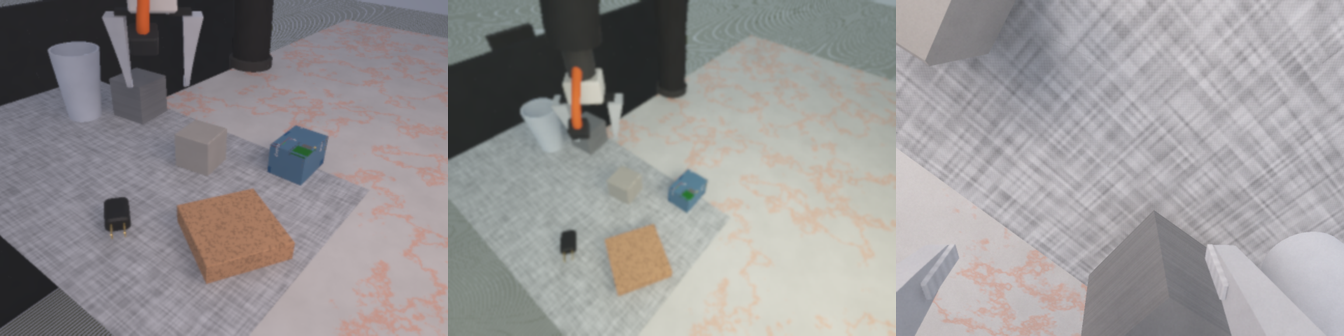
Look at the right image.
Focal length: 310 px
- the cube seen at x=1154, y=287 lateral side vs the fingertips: right
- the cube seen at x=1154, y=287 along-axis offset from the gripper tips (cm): 2.5
